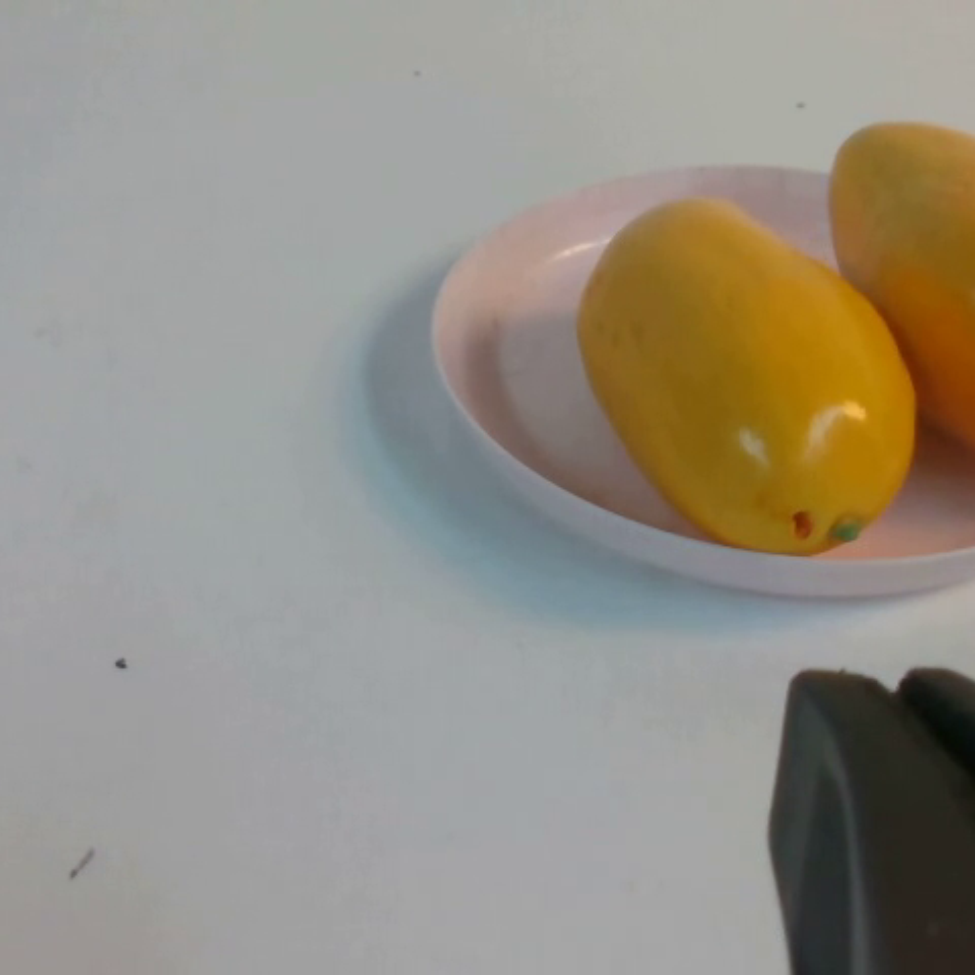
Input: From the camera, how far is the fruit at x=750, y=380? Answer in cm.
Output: I'd estimate 26.5cm.
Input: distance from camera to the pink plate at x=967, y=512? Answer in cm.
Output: Looks like 29.5cm.
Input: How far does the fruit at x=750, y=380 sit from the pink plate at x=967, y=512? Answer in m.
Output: approx 0.072m
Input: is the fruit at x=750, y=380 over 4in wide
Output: no
